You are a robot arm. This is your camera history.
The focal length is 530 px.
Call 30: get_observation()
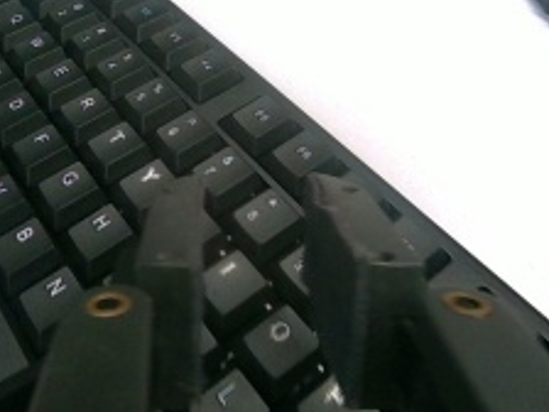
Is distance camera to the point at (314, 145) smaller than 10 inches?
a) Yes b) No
a) Yes
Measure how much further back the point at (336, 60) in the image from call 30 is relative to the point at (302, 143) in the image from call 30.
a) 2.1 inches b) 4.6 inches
a) 2.1 inches
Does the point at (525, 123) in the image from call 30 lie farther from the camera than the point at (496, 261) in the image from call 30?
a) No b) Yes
b) Yes
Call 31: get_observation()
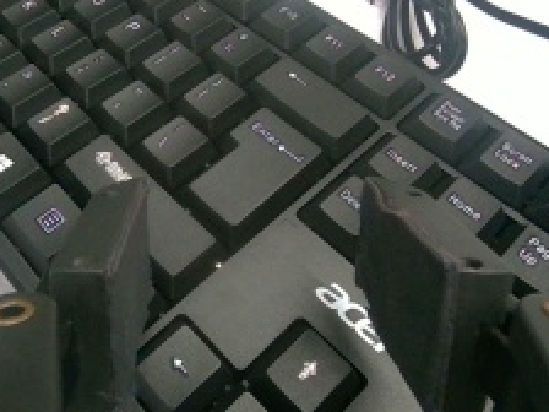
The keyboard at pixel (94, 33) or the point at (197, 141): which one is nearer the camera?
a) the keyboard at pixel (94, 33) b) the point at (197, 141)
b) the point at (197, 141)
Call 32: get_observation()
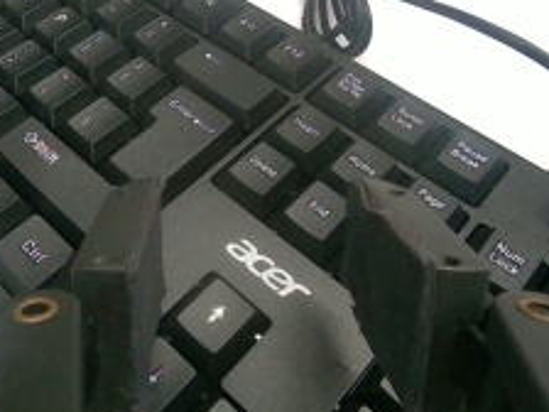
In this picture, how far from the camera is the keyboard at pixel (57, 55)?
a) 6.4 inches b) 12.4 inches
a) 6.4 inches
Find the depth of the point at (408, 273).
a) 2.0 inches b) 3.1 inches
b) 3.1 inches
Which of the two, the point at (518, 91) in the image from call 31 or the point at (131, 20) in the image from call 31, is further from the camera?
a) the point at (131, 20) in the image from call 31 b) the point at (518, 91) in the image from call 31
b) the point at (518, 91) in the image from call 31
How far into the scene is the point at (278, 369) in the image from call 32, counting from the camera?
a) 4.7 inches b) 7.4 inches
a) 4.7 inches
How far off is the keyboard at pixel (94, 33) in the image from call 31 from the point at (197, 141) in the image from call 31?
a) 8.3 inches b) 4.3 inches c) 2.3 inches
c) 2.3 inches
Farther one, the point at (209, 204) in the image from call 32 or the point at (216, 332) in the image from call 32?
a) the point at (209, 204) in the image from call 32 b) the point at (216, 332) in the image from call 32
a) the point at (209, 204) in the image from call 32
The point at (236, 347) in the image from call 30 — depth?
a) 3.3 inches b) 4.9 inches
b) 4.9 inches
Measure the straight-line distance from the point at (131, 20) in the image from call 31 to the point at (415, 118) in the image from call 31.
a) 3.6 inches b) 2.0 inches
a) 3.6 inches
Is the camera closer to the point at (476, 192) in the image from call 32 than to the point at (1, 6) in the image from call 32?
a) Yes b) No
a) Yes
